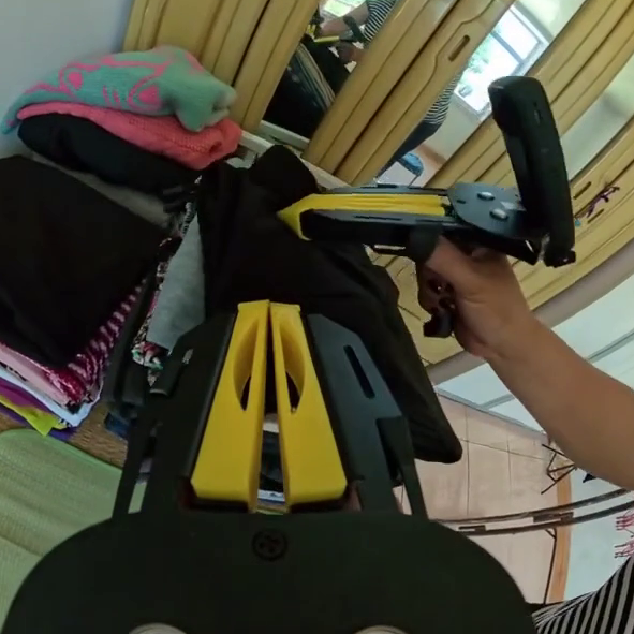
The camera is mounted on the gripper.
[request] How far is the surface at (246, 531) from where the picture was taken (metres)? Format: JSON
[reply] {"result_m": 0.047}
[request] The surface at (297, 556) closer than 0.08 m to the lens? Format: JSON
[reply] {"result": true}
